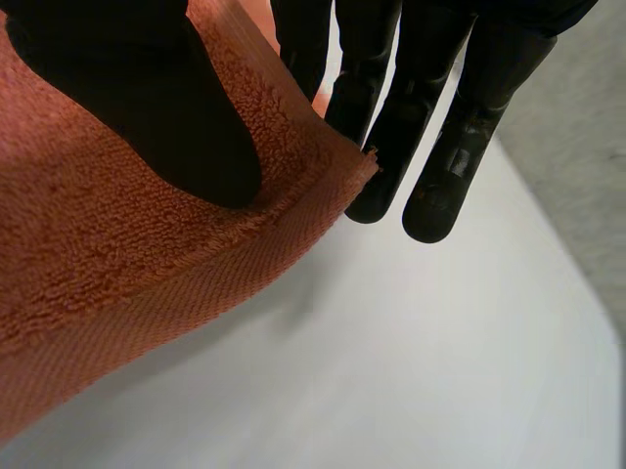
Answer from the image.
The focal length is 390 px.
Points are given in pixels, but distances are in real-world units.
line length pixel x=585, y=140 to pixel x=622, y=367 = 30.0 cm.
depth at pixel x=563, y=50 = 49.5 cm.
which farther pixel x=568, y=353 or pixel x=622, y=367 = Pixel x=622, y=367.
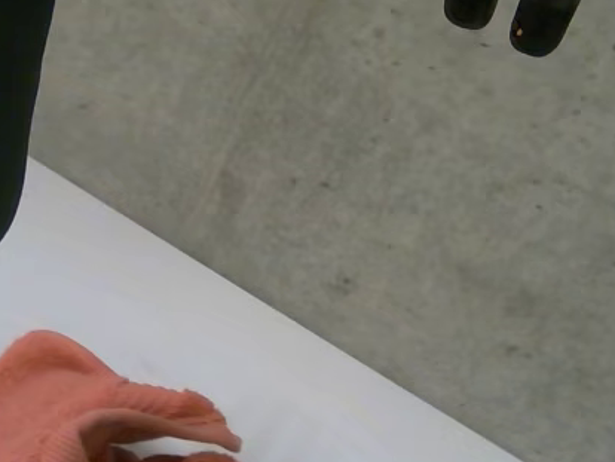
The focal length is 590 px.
line length pixel x=443, y=192 to pixel x=334, y=349 = 22.8 cm.
depth at pixel x=502, y=303 = 67.4 cm.
